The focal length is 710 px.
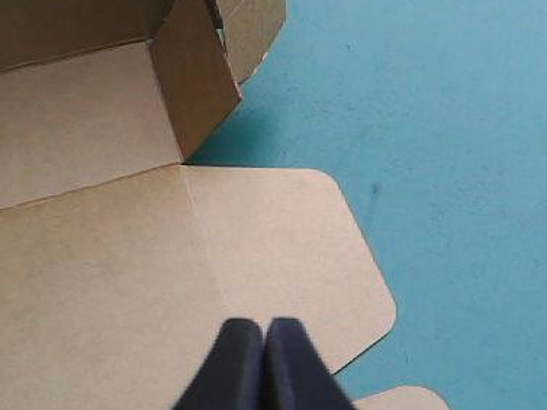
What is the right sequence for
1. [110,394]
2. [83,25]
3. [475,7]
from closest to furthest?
[110,394]
[83,25]
[475,7]

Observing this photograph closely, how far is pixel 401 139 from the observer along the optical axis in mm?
523

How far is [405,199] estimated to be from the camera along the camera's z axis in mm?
492

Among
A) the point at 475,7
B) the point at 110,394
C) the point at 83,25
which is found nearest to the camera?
the point at 110,394

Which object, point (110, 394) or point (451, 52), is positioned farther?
point (451, 52)

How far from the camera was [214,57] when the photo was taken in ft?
1.49

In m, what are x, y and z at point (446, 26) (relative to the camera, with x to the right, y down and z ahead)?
(0.144, -0.149, 0.600)

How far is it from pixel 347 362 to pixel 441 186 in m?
0.15

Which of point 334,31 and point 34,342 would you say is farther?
point 334,31

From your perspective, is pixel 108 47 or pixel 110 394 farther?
pixel 108 47

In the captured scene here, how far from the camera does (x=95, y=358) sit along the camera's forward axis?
41.2 cm

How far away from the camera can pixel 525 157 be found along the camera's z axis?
0.52 metres

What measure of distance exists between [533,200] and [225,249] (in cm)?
21.4

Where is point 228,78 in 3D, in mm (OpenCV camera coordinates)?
(-28, -79, 443)

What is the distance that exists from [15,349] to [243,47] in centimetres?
23.4

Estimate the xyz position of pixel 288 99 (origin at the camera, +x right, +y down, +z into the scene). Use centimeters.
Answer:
(1.1, -8.0, 54.1)

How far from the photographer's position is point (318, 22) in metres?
0.60

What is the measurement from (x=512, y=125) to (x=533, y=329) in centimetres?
16.7

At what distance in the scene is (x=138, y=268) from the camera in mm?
447

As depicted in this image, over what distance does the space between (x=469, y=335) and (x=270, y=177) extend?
0.16 m

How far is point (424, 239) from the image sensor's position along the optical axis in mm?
474

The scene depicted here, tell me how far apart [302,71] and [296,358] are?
0.47 m

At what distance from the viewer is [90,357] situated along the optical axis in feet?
1.35
